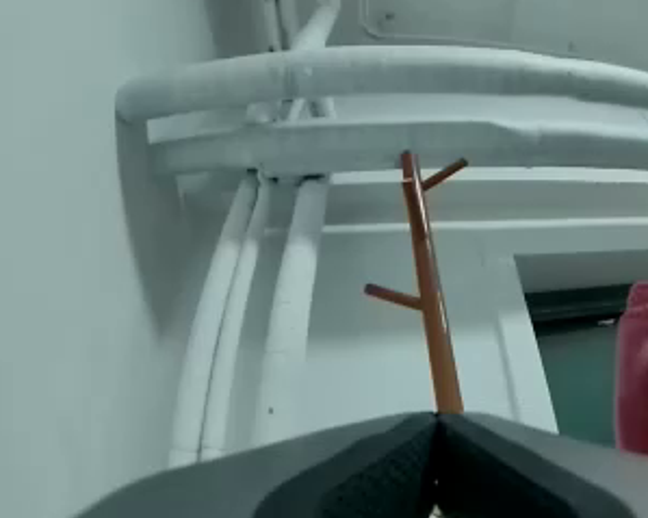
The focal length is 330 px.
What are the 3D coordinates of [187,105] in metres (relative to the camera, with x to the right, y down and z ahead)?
(-0.345, -0.364, 0.772)

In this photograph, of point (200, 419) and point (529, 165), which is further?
point (529, 165)

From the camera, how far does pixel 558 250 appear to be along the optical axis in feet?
2.78

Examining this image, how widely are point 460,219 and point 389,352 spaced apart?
500 mm

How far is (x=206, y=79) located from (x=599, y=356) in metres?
1.54

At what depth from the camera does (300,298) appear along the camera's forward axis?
2.343 feet

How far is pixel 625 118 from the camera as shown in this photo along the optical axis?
957mm

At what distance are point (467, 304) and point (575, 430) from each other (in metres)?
0.64

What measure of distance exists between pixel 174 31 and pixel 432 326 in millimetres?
1179

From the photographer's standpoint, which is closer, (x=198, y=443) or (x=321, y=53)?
(x=198, y=443)

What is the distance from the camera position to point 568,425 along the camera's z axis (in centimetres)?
82.0

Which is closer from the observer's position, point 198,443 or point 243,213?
point 198,443

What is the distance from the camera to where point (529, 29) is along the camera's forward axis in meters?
1.25

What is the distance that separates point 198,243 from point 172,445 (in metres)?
0.71

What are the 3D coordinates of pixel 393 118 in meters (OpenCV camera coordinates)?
(0.165, -0.368, 0.797)

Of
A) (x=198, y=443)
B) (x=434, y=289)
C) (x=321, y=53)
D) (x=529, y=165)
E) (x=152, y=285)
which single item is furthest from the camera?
(x=152, y=285)

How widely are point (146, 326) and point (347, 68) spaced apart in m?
0.84

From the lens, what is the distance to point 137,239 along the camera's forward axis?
902mm

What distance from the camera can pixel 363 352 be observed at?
2.722 feet

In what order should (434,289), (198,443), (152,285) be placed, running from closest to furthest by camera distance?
1. (434,289)
2. (198,443)
3. (152,285)

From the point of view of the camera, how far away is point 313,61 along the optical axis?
67.3cm

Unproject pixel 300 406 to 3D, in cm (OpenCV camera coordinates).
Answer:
(-5.4, 27.4, 60.2)

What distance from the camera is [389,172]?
99.4cm
